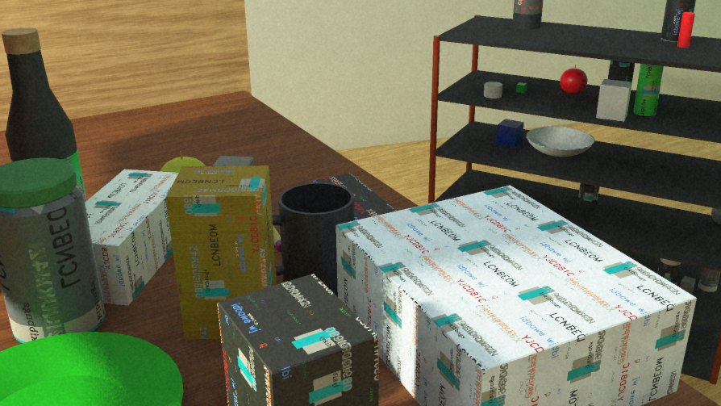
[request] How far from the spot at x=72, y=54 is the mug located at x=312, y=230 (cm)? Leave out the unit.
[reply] 66.1
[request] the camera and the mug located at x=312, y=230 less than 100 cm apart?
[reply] Yep
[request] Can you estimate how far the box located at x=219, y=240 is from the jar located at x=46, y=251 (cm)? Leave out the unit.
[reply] 13.5
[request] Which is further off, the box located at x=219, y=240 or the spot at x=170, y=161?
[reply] spot at x=170, y=161
